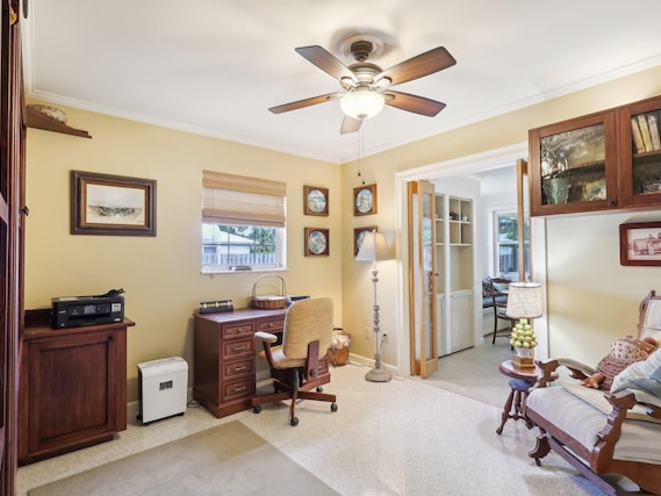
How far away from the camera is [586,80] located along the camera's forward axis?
8.52 feet

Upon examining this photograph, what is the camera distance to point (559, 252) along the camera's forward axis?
2805 mm

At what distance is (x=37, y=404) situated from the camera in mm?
2459

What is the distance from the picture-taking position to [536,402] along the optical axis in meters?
2.27

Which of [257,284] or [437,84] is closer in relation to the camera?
[437,84]

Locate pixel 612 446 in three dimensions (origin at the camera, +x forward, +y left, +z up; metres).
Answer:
(1.75, -1.37, -0.96)

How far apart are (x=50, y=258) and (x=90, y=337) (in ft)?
2.37

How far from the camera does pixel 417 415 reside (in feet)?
9.93

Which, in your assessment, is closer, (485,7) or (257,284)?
(485,7)

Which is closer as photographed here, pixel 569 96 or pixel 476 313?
pixel 569 96

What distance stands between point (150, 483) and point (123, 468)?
29cm

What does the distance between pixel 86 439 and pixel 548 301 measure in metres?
3.56

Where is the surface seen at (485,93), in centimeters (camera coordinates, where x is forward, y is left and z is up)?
(284, -120, 120)

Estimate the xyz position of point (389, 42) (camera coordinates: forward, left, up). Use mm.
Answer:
(2164, -351, 1213)

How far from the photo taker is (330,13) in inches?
75.3

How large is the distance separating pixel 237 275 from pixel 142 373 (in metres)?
1.24

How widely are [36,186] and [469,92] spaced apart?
11.0ft

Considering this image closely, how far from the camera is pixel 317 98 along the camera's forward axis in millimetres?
2215

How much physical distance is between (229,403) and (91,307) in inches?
51.6

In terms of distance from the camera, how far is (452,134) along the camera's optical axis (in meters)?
3.50

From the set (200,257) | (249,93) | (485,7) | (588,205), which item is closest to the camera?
(485,7)

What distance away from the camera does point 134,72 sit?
2.53m

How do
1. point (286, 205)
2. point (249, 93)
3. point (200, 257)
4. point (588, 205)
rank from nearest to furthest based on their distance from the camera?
point (588, 205) < point (249, 93) < point (200, 257) < point (286, 205)
